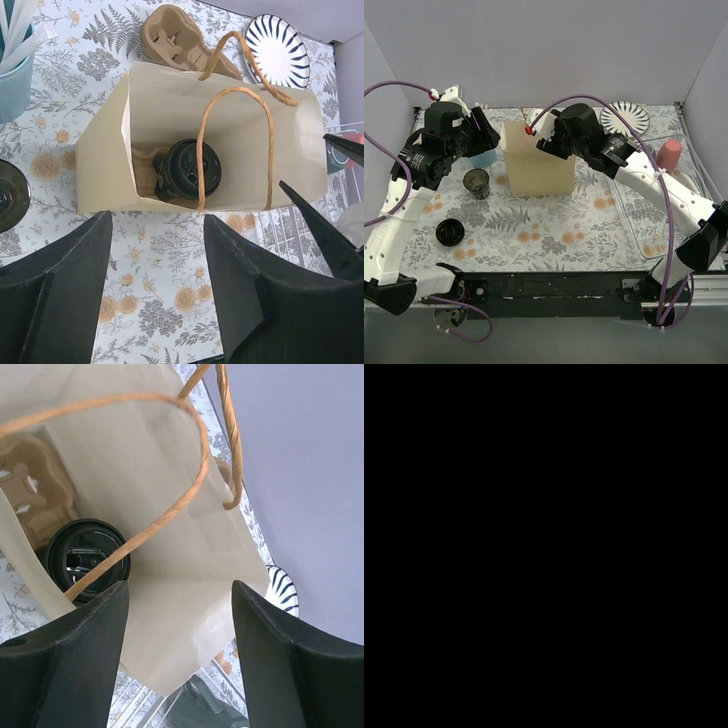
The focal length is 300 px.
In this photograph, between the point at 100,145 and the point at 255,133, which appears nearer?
the point at 100,145

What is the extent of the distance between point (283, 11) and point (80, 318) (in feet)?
2.642

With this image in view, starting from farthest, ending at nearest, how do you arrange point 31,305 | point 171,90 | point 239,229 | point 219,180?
point 239,229 → point 219,180 → point 171,90 → point 31,305

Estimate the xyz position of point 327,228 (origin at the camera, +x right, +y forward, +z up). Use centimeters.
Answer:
(10.8, 22.7, -3.5)

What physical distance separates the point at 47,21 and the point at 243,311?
0.535 metres

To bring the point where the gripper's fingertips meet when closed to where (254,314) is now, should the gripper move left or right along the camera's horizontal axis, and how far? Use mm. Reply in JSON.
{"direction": "right", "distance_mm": 30}

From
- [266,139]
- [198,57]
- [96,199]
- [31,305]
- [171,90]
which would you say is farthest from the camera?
[198,57]

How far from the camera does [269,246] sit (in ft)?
2.093

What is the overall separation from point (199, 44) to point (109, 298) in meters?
0.462

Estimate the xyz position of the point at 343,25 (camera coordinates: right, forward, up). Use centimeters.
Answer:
(40.9, 78.5, 39.9)

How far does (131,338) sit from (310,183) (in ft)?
1.185

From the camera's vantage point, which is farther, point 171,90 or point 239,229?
point 239,229

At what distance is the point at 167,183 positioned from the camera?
43.0cm

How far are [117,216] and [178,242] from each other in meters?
0.122

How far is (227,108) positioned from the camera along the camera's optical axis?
0.355 m

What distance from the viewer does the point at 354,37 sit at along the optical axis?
839mm

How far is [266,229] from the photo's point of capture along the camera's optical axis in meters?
0.639

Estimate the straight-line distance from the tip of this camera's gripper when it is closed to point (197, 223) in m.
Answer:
0.414

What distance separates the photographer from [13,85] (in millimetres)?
313

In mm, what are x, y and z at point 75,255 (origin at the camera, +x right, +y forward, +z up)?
(-33, 88, -22)

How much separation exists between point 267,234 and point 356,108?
45.7cm

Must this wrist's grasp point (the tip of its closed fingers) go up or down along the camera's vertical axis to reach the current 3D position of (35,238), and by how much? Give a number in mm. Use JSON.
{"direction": "down", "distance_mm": 63}

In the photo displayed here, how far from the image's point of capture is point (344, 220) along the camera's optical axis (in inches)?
26.58

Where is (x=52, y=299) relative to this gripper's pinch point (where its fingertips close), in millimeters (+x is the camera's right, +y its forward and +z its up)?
(-18, -80, -9)

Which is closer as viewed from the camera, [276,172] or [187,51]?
[276,172]

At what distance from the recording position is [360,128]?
0.814 m

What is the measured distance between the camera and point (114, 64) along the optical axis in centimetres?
51.2
